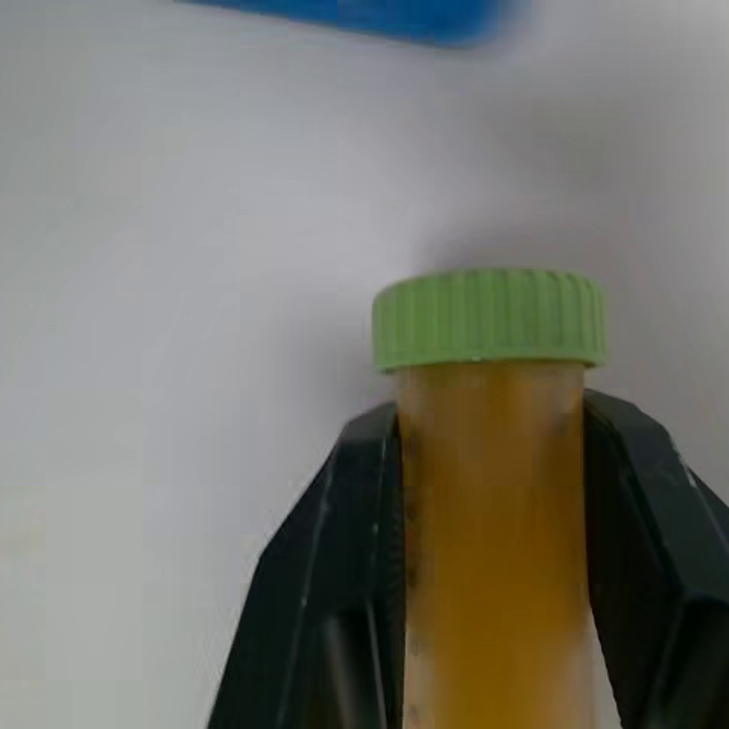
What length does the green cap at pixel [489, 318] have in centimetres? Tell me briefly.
3.3 centimeters.
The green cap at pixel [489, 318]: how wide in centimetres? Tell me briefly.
roughly 1.2 centimeters
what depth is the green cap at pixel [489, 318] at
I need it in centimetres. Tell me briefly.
About 7.6 centimeters from the camera.
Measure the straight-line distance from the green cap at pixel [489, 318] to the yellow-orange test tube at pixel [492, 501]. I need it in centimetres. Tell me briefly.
2.4 centimeters
